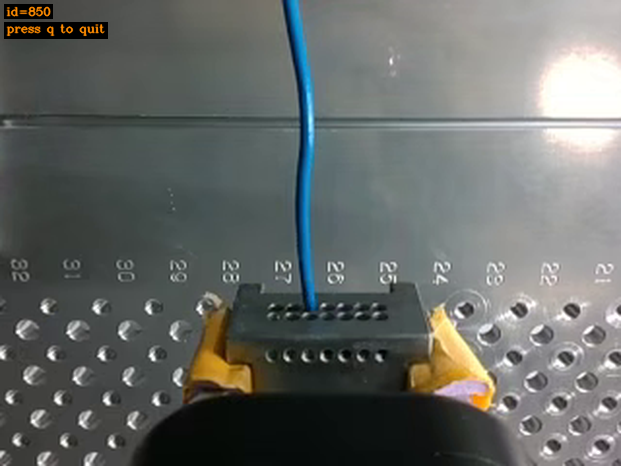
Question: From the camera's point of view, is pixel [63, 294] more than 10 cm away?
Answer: yep

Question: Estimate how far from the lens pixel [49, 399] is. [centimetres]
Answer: 23.8 cm

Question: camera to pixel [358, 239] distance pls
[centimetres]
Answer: 21.7 cm

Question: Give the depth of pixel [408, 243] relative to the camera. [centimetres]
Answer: 21.7 cm

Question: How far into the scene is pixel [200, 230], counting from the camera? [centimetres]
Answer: 21.7 cm

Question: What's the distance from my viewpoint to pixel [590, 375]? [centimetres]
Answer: 23.0 cm

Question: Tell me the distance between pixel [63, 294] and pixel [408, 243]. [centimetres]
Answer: 13.3 cm

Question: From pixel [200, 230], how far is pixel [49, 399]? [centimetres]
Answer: 9.7 cm

